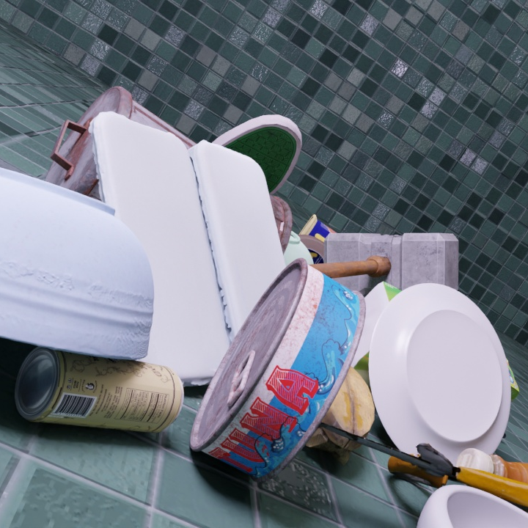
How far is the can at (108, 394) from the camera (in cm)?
35.9
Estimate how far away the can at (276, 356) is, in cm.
41.1
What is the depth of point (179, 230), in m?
0.506
